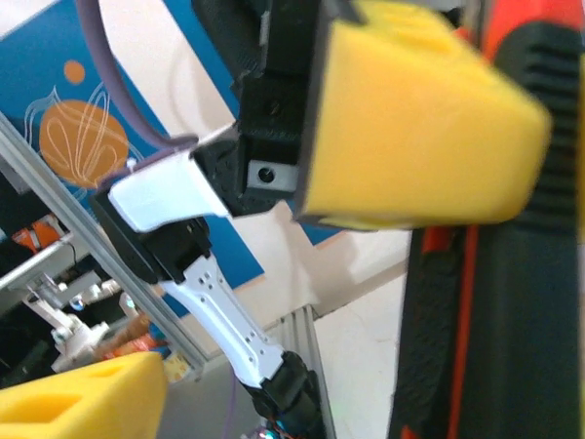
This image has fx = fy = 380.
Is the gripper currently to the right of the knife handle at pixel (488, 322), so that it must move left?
no
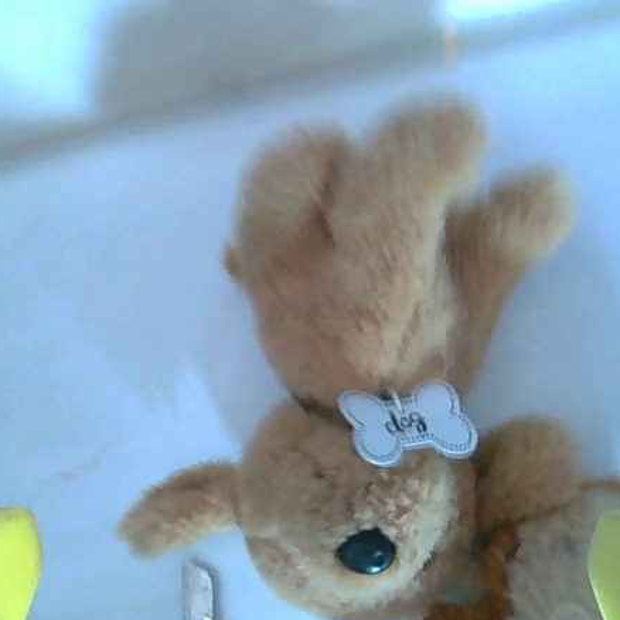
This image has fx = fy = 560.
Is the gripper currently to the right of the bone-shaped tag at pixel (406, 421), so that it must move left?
no
